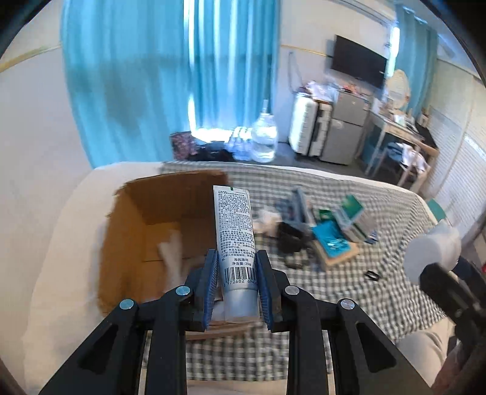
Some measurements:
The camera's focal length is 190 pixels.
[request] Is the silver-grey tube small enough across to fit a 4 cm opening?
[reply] Yes
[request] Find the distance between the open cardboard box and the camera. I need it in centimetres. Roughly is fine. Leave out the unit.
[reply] 33
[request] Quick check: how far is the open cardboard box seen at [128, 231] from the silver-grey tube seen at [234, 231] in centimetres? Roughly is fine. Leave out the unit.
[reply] 29
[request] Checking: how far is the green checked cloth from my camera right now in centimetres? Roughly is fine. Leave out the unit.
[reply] 33
